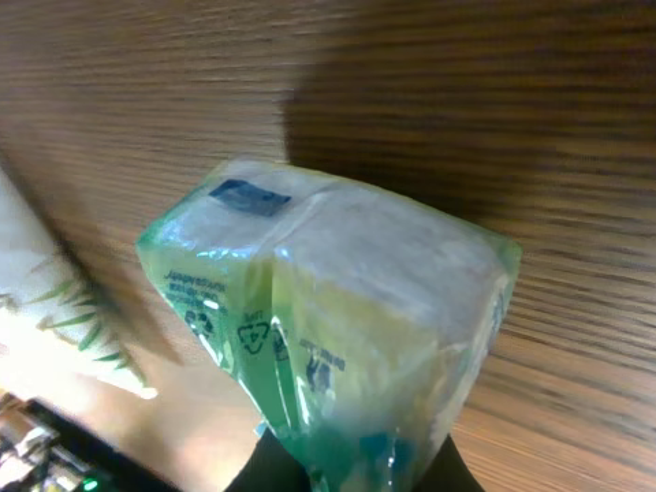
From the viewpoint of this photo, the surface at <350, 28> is 61 millimetres away.
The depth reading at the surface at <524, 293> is 72 millimetres.
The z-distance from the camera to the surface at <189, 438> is 265 millimetres.
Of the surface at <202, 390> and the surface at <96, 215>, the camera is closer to the surface at <96, 215>.
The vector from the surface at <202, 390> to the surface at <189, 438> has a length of 90 millimetres.
